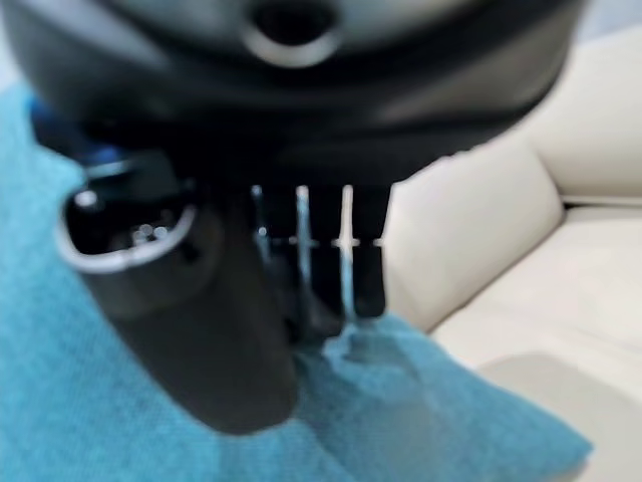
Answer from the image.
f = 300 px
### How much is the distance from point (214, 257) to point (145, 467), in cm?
7.9

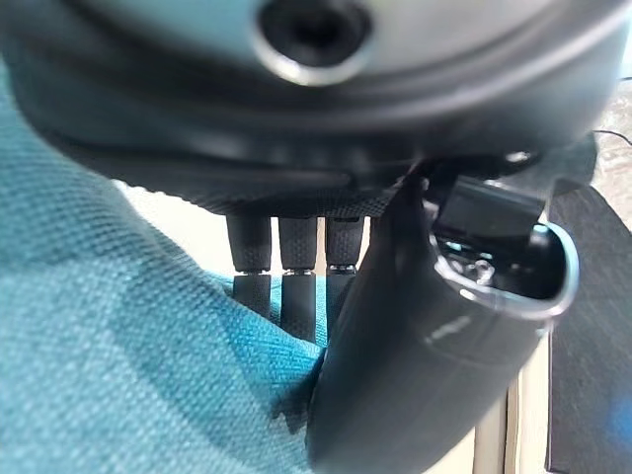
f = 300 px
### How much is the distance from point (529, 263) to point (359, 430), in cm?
6.2

